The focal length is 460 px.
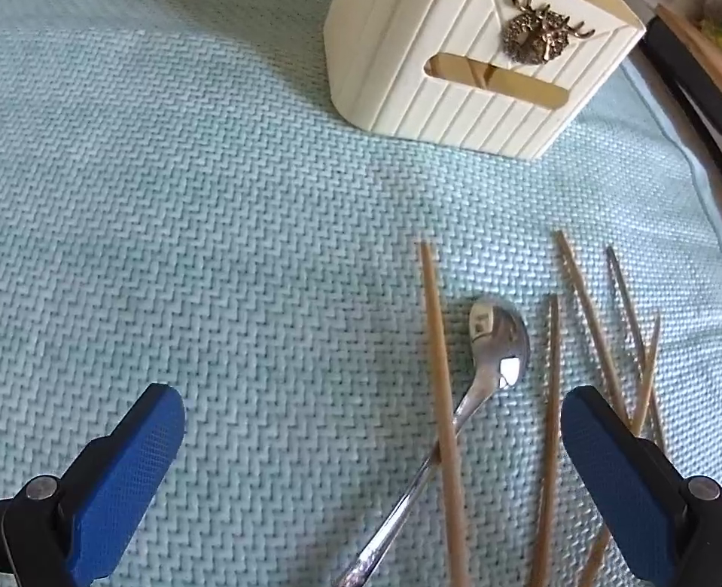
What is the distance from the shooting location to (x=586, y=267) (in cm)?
27.1

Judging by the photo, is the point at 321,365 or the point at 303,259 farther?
the point at 303,259

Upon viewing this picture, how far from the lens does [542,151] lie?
0.295 meters

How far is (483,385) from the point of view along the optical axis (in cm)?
20.7

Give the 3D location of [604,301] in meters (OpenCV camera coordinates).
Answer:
(0.154, 0.007, 0.266)

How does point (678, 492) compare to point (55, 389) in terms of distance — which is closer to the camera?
point (678, 492)

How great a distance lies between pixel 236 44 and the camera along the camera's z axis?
10.29 inches

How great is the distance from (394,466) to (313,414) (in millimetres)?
40

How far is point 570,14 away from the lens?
0.188 metres

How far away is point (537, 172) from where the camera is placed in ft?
1.003

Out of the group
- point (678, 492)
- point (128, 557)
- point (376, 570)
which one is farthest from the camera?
point (376, 570)

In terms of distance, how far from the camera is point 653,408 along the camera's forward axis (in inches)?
9.26

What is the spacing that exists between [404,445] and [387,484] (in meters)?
0.019

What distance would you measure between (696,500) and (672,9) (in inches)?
40.44

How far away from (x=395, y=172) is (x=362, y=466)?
159 millimetres

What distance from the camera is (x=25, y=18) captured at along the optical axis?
22.1cm

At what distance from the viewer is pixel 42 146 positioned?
0.191 meters

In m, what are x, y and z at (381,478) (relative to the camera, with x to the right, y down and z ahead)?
(0.008, 0.075, 0.178)

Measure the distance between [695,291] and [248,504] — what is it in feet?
1.182

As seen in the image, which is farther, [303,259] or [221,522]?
[303,259]

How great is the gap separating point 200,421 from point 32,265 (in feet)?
0.336

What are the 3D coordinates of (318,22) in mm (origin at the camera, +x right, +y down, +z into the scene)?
(-33, -202, 306)

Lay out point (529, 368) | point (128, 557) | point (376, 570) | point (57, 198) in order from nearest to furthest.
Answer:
point (128, 557)
point (376, 570)
point (57, 198)
point (529, 368)
